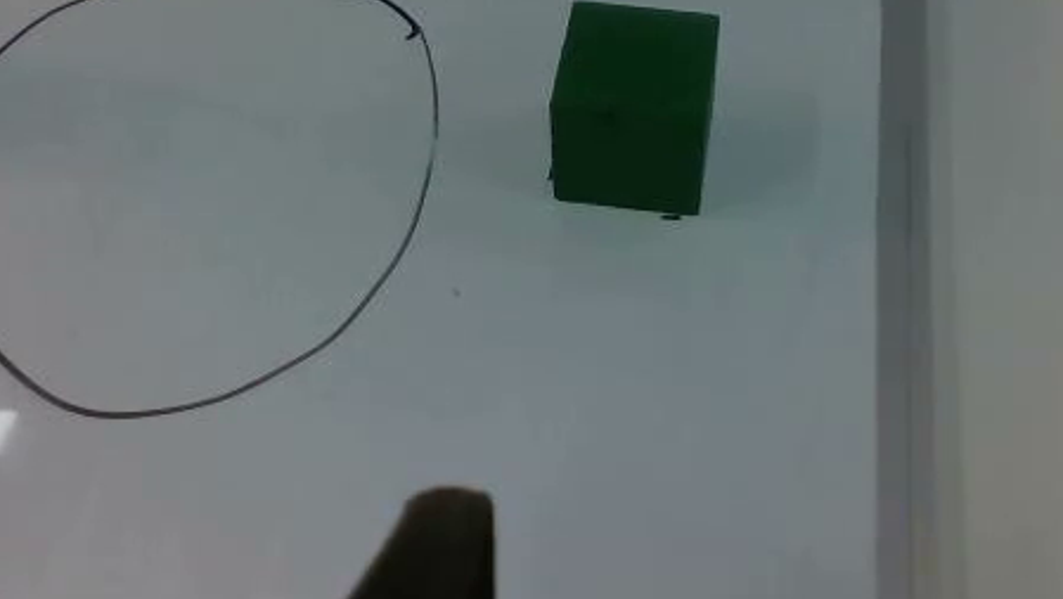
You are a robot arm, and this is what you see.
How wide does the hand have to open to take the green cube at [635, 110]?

roughly 2.0in

